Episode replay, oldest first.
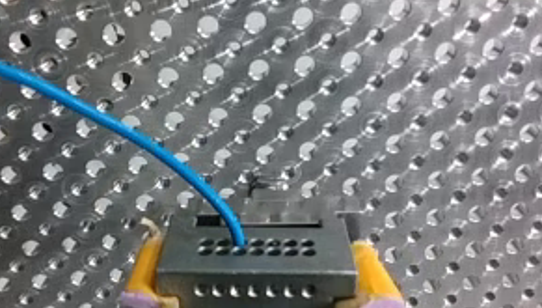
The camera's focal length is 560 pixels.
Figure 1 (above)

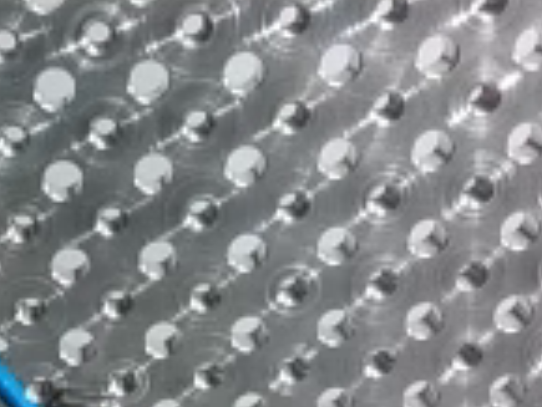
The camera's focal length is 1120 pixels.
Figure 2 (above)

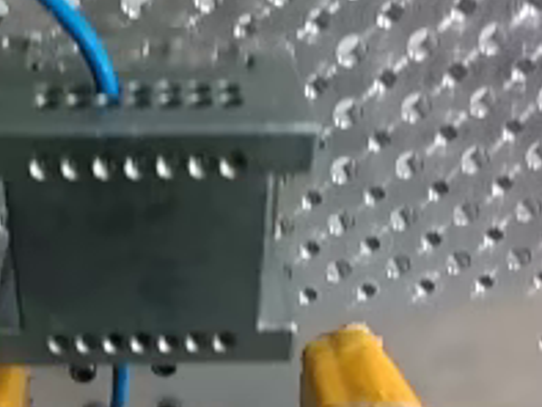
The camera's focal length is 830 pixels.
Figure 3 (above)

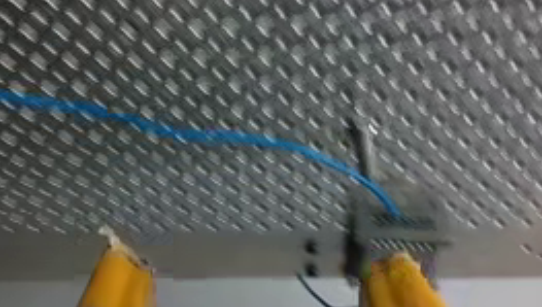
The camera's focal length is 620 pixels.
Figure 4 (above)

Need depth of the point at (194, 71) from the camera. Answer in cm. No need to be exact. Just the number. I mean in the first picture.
24
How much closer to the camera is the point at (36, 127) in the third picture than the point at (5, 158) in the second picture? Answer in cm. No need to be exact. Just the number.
15
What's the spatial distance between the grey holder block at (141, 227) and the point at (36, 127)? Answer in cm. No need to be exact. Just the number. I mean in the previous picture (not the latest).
2
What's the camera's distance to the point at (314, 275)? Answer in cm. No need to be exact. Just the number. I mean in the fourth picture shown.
52
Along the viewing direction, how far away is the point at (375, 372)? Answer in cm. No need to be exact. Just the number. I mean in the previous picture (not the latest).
12
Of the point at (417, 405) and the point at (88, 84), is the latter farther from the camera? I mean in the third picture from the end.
no
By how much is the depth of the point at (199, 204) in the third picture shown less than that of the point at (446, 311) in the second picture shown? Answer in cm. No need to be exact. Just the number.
17
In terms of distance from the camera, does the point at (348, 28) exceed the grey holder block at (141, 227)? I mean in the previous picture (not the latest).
yes
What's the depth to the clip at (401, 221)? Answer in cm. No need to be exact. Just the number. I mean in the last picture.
30
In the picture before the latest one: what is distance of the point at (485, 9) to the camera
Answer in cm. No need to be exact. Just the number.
24
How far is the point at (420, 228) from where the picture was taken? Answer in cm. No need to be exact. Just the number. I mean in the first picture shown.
28
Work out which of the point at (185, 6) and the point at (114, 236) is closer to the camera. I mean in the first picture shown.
point at (185, 6)
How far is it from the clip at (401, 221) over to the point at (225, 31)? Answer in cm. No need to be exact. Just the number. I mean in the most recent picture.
15
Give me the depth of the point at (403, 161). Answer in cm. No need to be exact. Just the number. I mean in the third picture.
27
